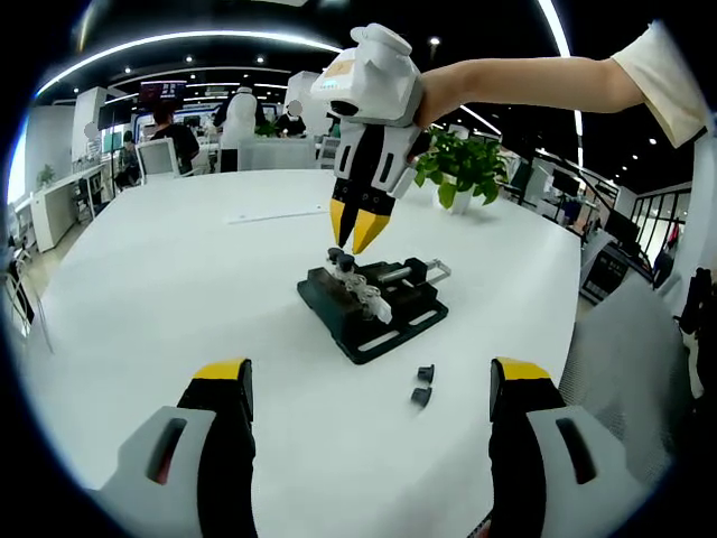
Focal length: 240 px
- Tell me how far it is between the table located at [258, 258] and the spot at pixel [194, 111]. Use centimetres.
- 563.6 centimeters
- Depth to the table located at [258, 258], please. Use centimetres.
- 34.6 centimeters
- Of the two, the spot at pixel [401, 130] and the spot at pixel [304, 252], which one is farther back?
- the spot at pixel [304, 252]
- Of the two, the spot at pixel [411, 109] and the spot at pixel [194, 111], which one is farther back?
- the spot at pixel [194, 111]
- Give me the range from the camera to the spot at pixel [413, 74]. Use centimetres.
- 14.1 centimeters
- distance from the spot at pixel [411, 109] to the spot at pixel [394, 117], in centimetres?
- 1.9 centimeters
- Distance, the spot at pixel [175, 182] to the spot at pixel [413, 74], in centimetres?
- 108.2 centimeters
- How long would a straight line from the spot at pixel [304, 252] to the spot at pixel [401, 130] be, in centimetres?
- 26.4 centimeters
